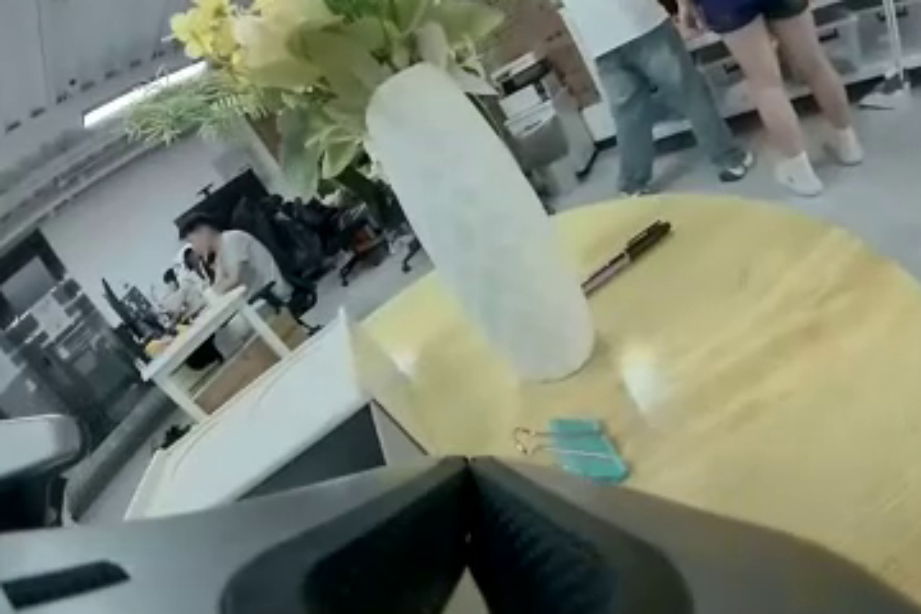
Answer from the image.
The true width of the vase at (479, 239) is 67 mm.
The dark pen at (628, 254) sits 305 mm from the camera.
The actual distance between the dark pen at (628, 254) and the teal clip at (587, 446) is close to 173 mm.
